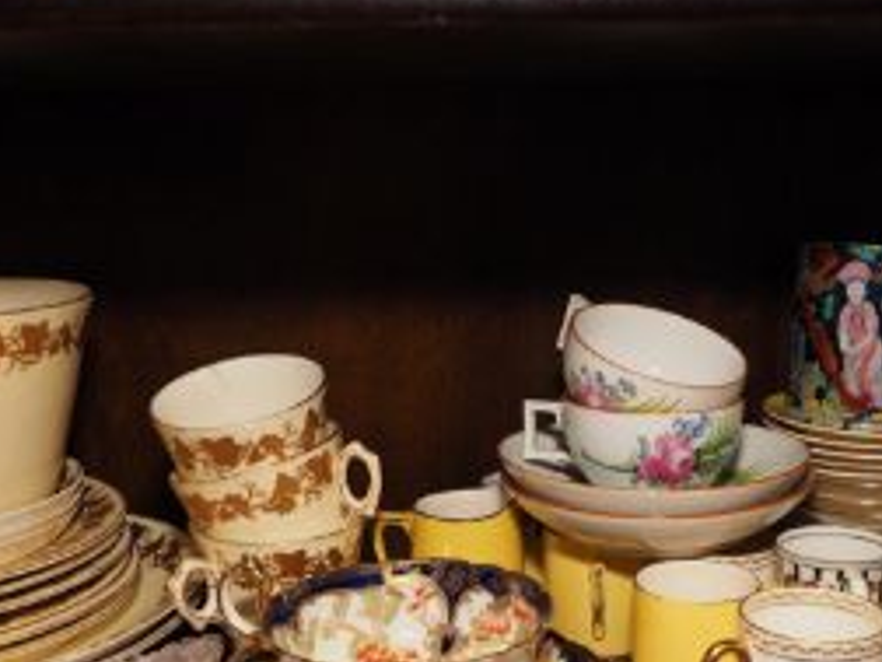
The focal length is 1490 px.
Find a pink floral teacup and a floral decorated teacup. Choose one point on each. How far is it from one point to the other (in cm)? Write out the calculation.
Pink floral teacup: pixel (635, 443), depth: about 61.0 cm
Floral decorated teacup: pixel (407, 649), depth: about 59.8 cm
Difference across the image: about 12.5 cm
Depth difference = 61.0 - 59.8 = 1.2 cm
Straight-line distance = sqrt(difference across the image^2 + depth difference^2) = sqrt(12.5^2 + 1.2^2) = 12.6 cm
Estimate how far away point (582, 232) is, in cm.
71.1
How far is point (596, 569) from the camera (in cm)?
63.6
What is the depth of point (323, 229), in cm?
70.5
